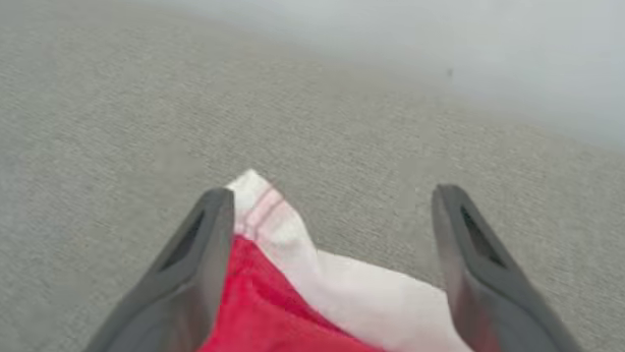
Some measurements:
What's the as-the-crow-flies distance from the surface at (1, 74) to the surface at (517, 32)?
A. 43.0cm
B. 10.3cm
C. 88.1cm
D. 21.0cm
A
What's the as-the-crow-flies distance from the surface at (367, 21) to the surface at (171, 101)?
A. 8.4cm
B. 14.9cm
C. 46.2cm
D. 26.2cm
D
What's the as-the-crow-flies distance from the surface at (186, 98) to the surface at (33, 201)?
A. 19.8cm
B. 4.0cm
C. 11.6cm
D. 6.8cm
C
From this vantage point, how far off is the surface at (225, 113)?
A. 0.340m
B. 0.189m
A
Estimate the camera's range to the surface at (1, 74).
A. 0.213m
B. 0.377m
B
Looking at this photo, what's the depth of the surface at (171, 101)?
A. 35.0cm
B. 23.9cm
A
